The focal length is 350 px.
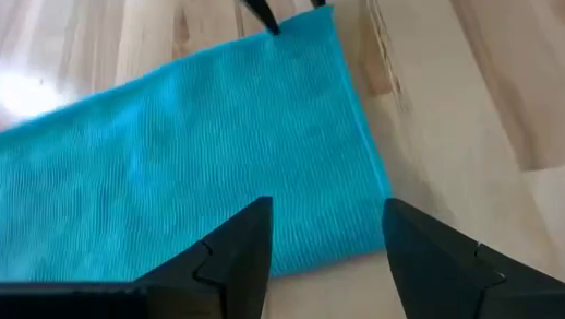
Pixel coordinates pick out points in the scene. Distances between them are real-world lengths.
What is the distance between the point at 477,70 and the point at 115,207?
20.4cm

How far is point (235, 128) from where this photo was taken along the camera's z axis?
19.5 cm

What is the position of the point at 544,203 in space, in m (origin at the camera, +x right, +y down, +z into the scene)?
(0.108, 0.018, 0.139)

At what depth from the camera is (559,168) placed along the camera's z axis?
142 millimetres

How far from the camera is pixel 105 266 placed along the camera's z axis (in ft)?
0.615

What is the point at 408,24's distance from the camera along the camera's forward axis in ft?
0.627

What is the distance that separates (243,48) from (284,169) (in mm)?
83

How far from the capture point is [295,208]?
6.61 inches

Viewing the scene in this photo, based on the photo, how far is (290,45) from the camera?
0.204m

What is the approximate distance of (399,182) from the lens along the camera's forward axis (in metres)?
0.160

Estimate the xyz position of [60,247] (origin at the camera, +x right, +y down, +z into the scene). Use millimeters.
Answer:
(-122, 48, 201)

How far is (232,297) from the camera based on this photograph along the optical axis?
62 millimetres

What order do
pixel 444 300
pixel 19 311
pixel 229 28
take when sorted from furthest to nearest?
pixel 229 28 → pixel 444 300 → pixel 19 311

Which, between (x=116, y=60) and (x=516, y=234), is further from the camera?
(x=116, y=60)

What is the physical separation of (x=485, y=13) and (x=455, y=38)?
2.2 cm

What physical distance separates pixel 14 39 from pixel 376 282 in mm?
337

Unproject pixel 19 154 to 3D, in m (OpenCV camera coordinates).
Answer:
(-0.170, -0.003, 0.235)

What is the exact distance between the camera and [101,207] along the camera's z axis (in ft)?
0.663

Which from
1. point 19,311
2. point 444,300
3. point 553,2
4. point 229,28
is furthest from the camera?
point 229,28

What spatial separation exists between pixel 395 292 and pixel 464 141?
0.075m

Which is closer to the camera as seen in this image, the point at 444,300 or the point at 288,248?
the point at 444,300

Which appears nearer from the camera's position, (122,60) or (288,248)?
(288,248)

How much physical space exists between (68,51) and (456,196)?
0.932 feet
